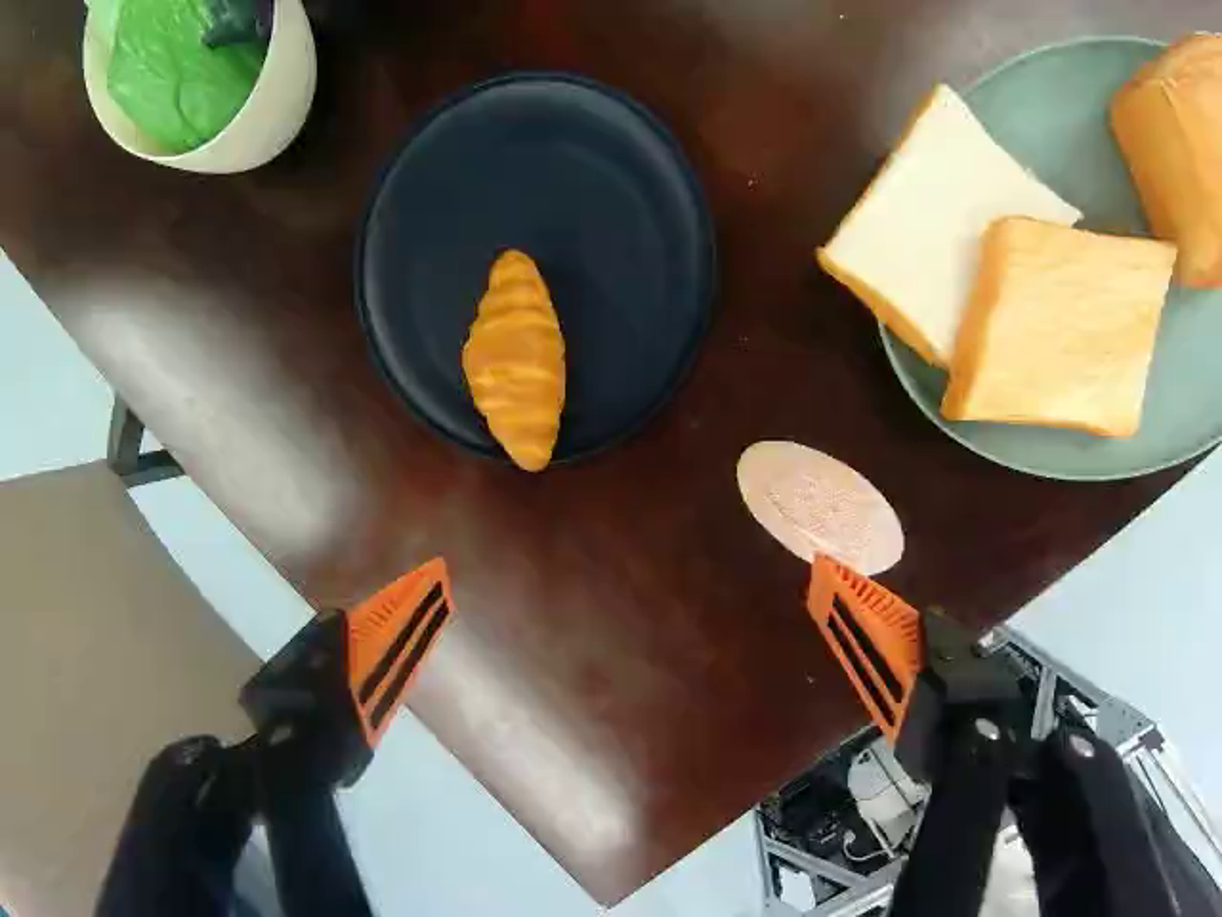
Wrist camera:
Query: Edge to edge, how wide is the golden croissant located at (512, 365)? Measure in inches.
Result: 2.6
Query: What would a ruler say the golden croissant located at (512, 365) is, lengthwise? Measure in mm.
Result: 140
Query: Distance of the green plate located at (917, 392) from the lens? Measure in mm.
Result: 286
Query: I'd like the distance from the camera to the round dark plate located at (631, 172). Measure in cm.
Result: 30.5
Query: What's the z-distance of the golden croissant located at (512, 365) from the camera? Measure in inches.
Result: 11.3
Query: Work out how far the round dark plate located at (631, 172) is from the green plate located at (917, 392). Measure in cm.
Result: 23.7
